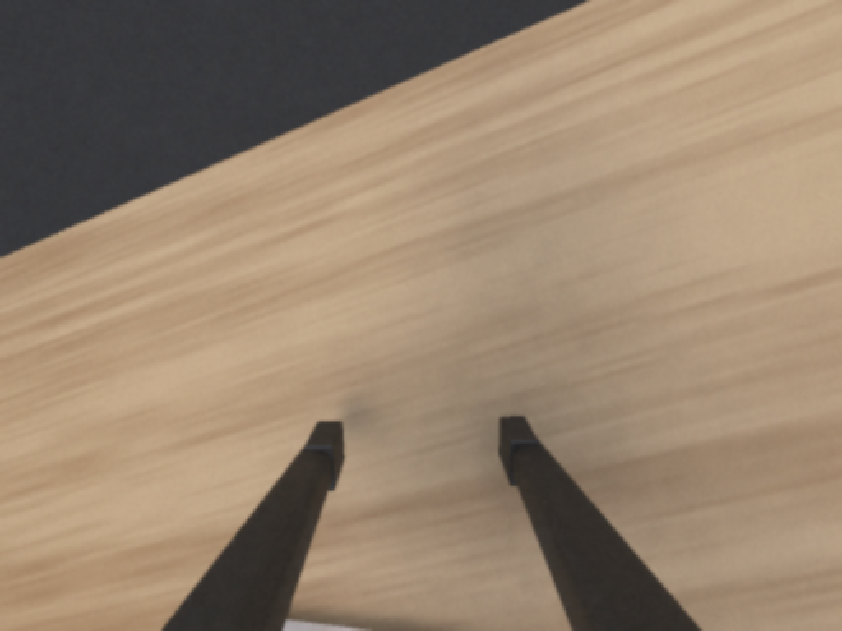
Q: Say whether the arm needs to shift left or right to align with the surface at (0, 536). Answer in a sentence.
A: With respect to the fingers, the surface at (0, 536) is located on the left.
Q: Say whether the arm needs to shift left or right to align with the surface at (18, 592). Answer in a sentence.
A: With respect to the fingers, the surface at (18, 592) is located on the left.
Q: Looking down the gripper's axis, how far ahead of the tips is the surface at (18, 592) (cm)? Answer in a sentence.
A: Along the gripper's pointing direction, the surface at (18, 592) lies ahead of the fingertips by 2.4 cm.
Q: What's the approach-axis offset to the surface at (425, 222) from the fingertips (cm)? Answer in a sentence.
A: Along the gripper's pointing direction, the surface at (425, 222) lies ahead of the fingertips by 3.3 cm.
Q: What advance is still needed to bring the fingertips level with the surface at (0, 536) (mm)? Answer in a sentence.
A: Ignoring sideways offset, the surface at (0, 536) is ahead of the fingertips along the gripper's pointing direction by 33 mm.
